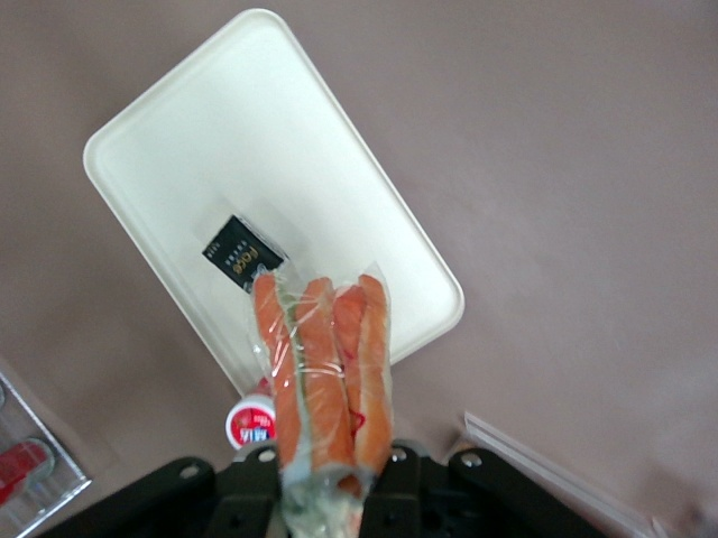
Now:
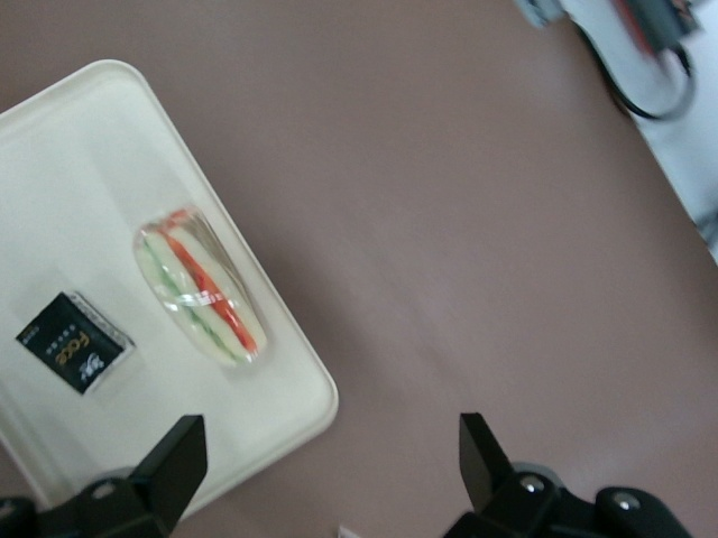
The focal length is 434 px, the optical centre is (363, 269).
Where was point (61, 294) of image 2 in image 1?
[232, 216]
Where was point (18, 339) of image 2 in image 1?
[204, 253]
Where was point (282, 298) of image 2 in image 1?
[411, 215]
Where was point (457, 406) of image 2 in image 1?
[572, 310]
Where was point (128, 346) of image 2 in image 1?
[285, 259]
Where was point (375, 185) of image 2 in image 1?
[494, 106]
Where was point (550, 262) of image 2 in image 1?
[671, 172]
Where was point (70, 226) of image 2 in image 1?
[232, 161]
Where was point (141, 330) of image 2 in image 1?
[294, 246]
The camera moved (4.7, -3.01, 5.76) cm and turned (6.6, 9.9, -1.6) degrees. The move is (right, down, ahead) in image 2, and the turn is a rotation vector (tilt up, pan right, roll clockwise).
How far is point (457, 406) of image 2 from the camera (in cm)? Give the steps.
Same point in image 1: (572, 310)
Lens distortion: small
Corrected for the turn = (572, 310) rotated by (-6.6, -9.9, 1.6) degrees = (487, 362)
Parallax in y = 362 - 406 = -44 px
Pixels from centre = 362 - 269 = 93 px
Depth = (focal length * move down - pixels from centre * move ahead) / parallax = (434 * (-3.01) - 93 * 5.76) / (-44) = (-1306.34 - 535.68) / (-44) = -1842.02 / (-44) = 41.9 cm
